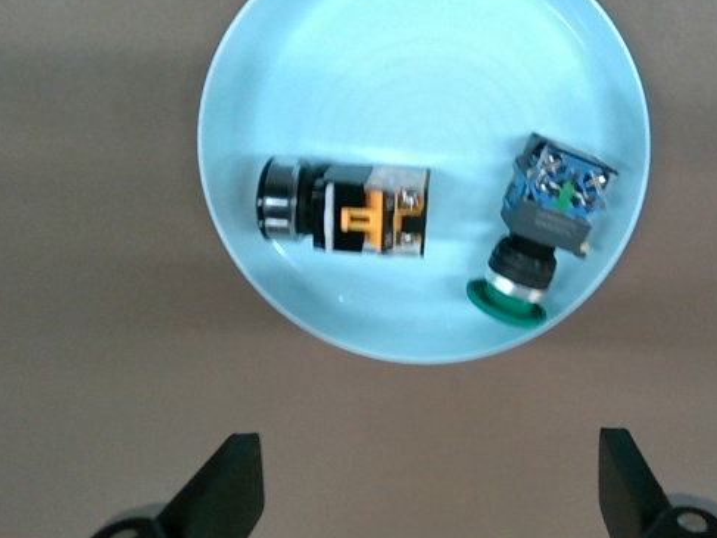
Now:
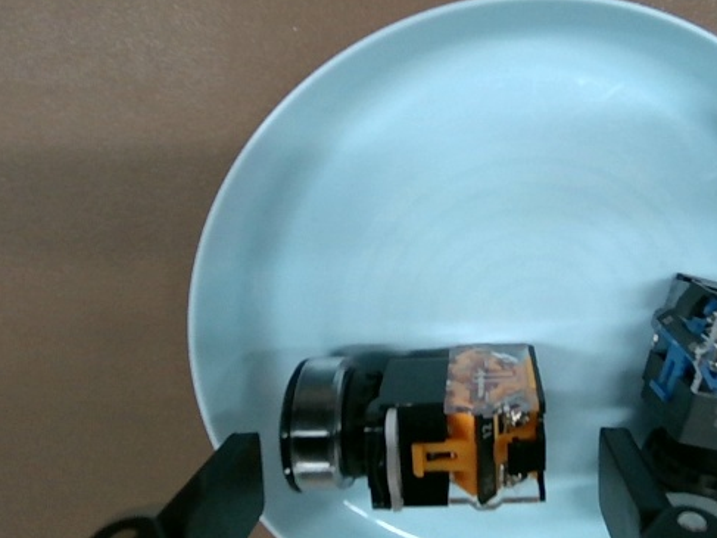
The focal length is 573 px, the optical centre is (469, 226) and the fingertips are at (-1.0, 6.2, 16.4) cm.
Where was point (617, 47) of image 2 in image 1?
out of view
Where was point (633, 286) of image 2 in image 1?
[503, 139]
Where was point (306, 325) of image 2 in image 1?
[276, 138]
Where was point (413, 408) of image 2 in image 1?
[345, 185]
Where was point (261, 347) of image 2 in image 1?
[244, 150]
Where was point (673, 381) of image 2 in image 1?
[516, 197]
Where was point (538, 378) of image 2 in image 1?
[427, 180]
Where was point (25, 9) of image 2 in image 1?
out of view
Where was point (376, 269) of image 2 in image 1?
[328, 104]
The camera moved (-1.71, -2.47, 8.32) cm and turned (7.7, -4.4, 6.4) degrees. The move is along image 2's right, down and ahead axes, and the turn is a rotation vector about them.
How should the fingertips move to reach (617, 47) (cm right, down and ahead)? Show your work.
Match in image 1: out of view, so can't triangulate
Depth by eye ≈ 14.8 cm
Right of the camera = (x - centre x) · depth / focal length = (617 - 469) · 14.8 / 573 = 3.8 cm
Down from the camera = (y - centre y) · depth / focal length = (47 - 226) · 14.8 / 573 = -4.6 cm
From the fingertips = (right, down, depth) - fingertips = (3.8, -4.6, 14.8) - (-1.0, 6.2, 16.4) = (4.8, -10.8, -1.6) cm
Between the fingers? no
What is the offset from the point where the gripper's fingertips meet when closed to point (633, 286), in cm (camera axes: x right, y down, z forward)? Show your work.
Match in image 1: (503, 139)
Lens distortion: small
Without the rotation = (503, 139) rotated by (-7.7, 4.4, -6.4) degrees = (541, 211)
Shift in x = 541 - 633 = -92 px
Pixels from centre = 541 - 469 = 72 px
Depth = (focal length · move right - pixels from centre · move ahead) / shift = (573 · (-1.71) - 72 · 8.32) / (-92) = (-979.83 - 599.04) / (-92) = -1578.87 / (-92) = 17.2 cm
Right of the camera = (x - centre x) · depth / focal length = (633 - 469) · 17.2 / 573 = 4.9 cm
Down from the camera = (y - centre y) · depth / focal length = (286 - 226) · 17.2 / 573 = 1.8 cm
From the fingertips = (right, down, depth) - fingertips = (4.9, 1.8, 17.2) - (-1.0, 6.2, 16.4) = (5.9, -4.4, 0.8) cm
Between the fingers? no
